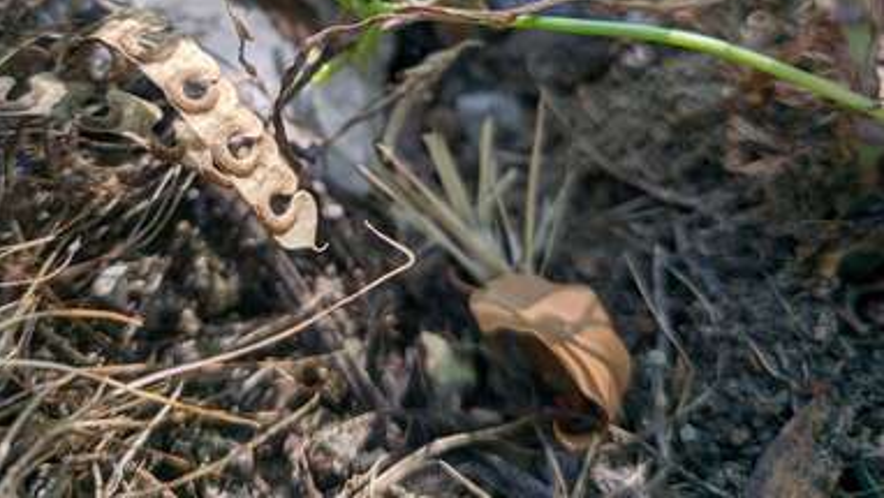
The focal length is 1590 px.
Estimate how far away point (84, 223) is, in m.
0.169
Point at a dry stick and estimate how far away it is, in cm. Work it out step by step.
Pixel: (281, 334)
Edges: (133, 387), (415, 258)
Size in pixels = sqrt((415 - 133)**2 + (387 - 258)**2) = 310 px
True size ~ 3.1 cm
Distance from the camera = focal length * true size / size in pixels = 1590 * 3.1 / 310 = 15.9 cm
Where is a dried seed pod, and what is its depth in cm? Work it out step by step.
Pixel: (218, 128)
Edges: (123, 17), (313, 244)
Size in pixels = sqrt((313 - 123)**2 + (244 - 17)**2) = 296 px
True size ~ 3.0 cm
Distance from the camera = focal length * true size / size in pixels = 1590 * 3.0 / 296 = 16.1 cm
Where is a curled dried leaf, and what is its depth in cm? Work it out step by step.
Pixel: (561, 337)
Edges: (494, 279), (623, 394)
Size in pixels = sqrt((623 - 494)**2 + (394 - 279)**2) = 173 px
True size ~ 1.8 cm
Distance from the camera = focal length * true size / size in pixels = 1590 * 1.8 / 173 = 16.5 cm
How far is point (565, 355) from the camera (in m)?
0.163
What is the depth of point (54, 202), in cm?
17.0
